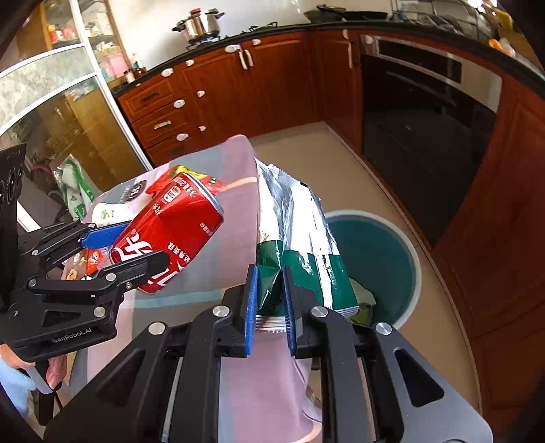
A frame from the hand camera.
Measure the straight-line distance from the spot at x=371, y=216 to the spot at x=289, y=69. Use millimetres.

Just about 1113mm.

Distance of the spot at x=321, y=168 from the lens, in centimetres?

About 111.2cm from the camera.

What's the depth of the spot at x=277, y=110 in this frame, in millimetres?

About 1211mm from the camera.

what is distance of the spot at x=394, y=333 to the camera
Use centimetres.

6.0cm.

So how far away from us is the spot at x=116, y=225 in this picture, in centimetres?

Its depth is about 14.5cm.

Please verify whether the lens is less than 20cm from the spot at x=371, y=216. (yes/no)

no

